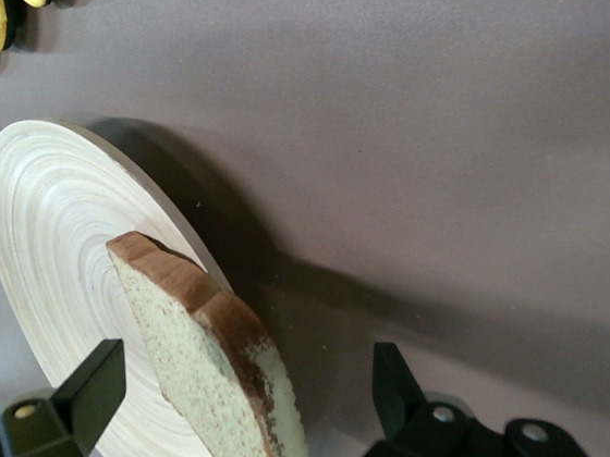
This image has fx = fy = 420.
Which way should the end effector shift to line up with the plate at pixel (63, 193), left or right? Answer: left
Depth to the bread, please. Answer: 15.9 cm
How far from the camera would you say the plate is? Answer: 27.6 cm
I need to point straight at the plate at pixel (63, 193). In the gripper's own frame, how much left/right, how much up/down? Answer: left 13.1 cm, up 4.9 cm
